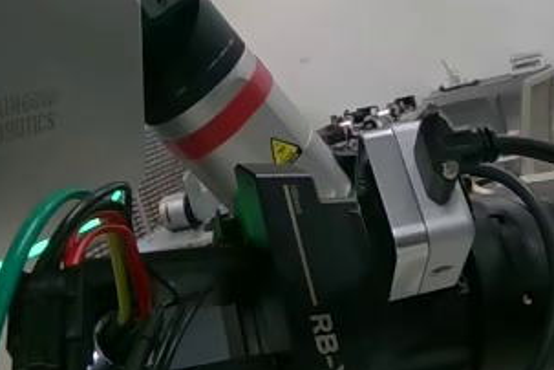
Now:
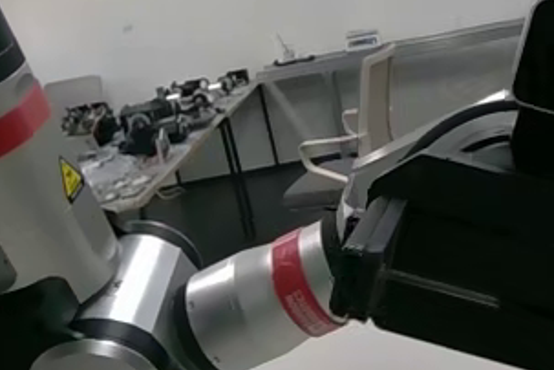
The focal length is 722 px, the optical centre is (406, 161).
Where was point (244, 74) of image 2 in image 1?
[411, 100]
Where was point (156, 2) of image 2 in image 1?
[329, 36]
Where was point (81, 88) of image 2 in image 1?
hidden
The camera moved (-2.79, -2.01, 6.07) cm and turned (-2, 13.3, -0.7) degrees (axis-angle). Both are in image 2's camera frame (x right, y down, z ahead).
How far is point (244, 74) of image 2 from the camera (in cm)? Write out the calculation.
Same point in image 1: (411, 100)
Lens distortion: small
Without the rotation = (411, 100) rotated by (2, -13.3, 0.7) degrees = (241, 72)
Parallax in x = 241 - 244 = -3 px, too small to triangulate
Depth by eye: about 474.9 cm
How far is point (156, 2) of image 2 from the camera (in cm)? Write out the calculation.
Same point in image 1: (329, 36)
Lens distortion: small
Without the rotation = (329, 36) rotated by (2, -13.3, 0.7) degrees = (153, 0)
Parallax in x = 153 - 156 = -3 px, too small to triangulate
Depth by eye: about 471.1 cm
